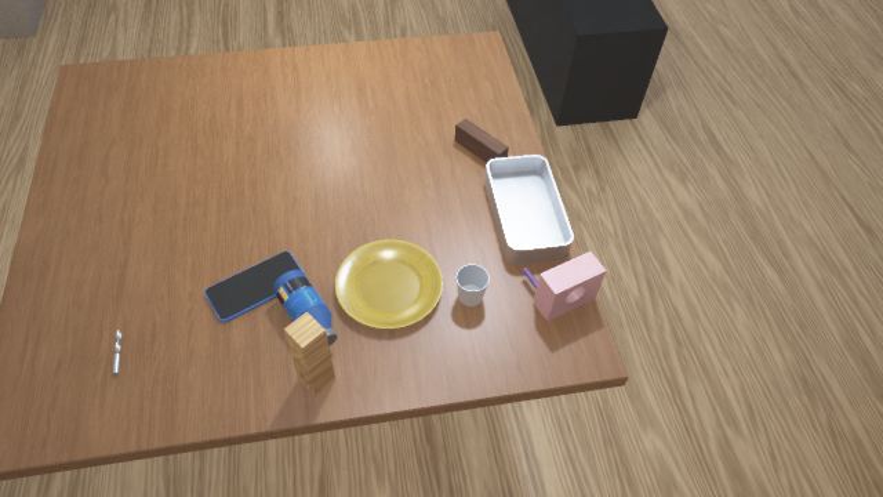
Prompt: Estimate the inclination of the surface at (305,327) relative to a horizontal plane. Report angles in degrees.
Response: 0°

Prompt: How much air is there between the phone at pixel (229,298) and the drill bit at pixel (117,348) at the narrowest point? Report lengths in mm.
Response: 132 mm

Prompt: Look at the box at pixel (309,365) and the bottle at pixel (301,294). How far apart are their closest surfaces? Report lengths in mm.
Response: 13 mm

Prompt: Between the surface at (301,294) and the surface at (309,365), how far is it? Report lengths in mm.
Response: 145 mm

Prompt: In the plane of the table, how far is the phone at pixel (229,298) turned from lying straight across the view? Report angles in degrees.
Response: 34°

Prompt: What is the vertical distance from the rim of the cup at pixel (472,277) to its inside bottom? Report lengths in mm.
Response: 48 mm

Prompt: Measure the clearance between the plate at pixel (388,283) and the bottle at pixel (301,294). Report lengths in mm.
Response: 23 mm

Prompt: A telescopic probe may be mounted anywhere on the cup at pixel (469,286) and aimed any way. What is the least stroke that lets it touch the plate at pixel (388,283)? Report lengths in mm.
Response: 24 mm

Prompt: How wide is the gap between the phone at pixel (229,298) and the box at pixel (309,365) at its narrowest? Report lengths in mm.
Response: 138 mm

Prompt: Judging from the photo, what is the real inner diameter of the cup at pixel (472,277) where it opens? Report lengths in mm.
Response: 49 mm

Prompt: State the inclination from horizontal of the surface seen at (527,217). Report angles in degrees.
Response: 0°

